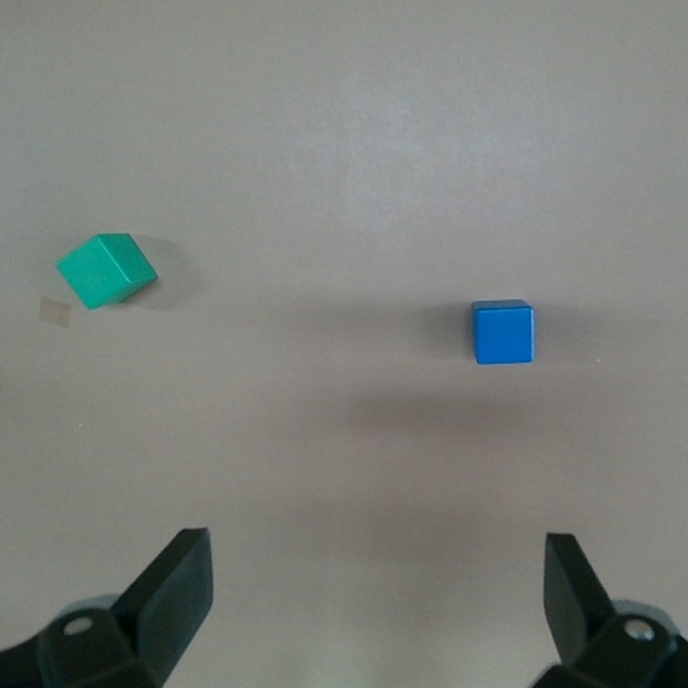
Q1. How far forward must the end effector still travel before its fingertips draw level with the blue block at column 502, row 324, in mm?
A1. 333 millimetres

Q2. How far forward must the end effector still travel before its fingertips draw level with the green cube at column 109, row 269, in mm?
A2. 337 millimetres

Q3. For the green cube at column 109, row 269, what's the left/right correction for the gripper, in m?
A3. 0.255 metres to the left

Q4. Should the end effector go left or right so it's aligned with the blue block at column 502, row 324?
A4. right

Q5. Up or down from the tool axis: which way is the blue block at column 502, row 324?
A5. up

